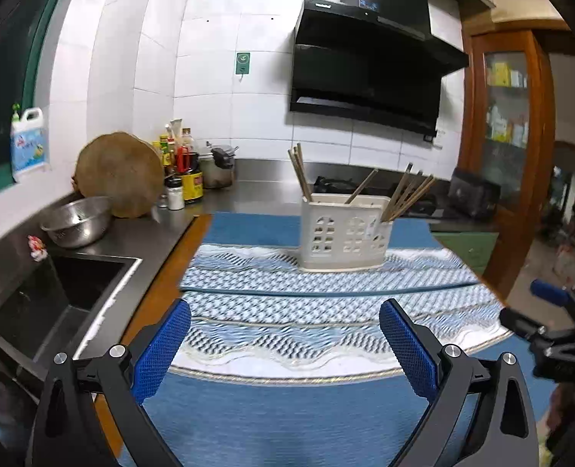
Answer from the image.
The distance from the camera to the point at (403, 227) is 26.4 in.
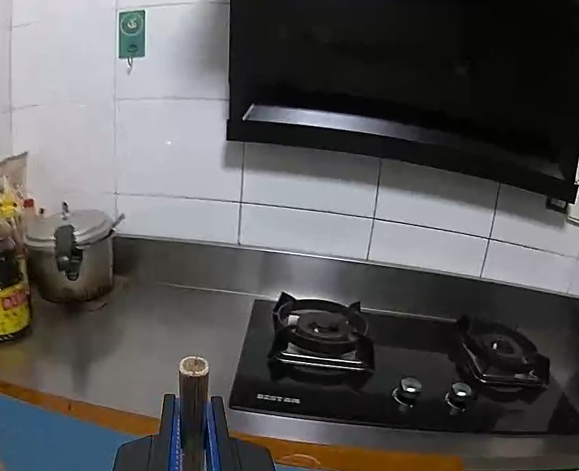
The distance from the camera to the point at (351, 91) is 34.6 in.
